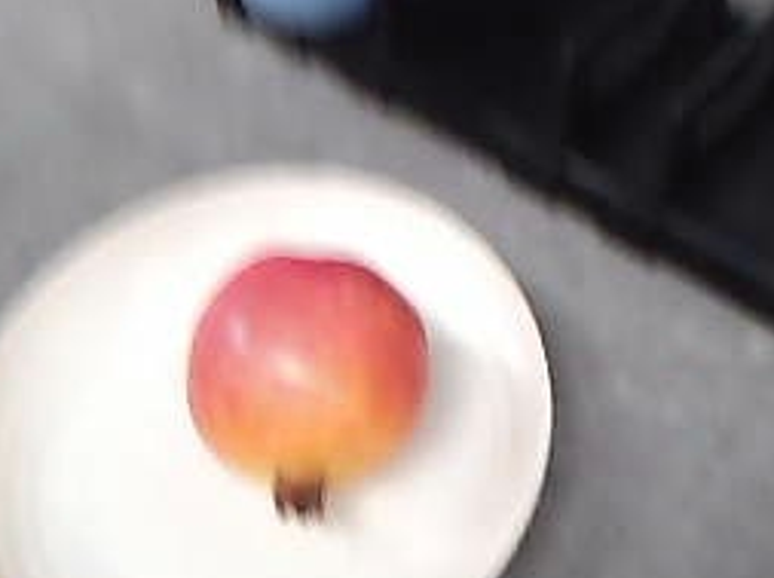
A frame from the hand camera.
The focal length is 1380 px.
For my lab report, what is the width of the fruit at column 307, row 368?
3.1 inches

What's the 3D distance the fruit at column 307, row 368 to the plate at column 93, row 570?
4.2 inches

